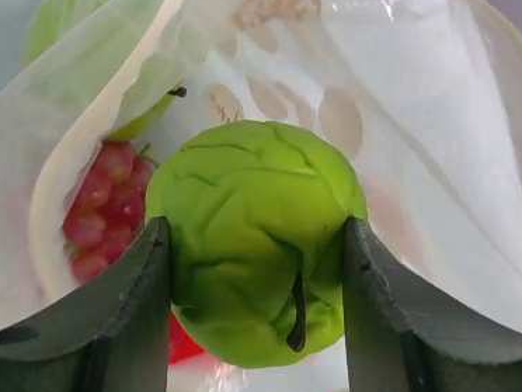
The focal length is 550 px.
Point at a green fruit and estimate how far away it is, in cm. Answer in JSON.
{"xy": [257, 198], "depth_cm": 12.2}
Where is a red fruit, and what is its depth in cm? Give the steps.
Pixel: (83, 226)
Opposite edges: (84, 212), (84, 247)
Size in the image = 247 - 212 = 35 px
Actual size ~ 1.7 cm
Depth = focal length * actual size / size in the image = 550 * 1.7 / 35 = 26.7 cm
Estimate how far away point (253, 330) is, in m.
0.12
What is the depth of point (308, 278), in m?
0.13
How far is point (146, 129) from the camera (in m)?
0.30
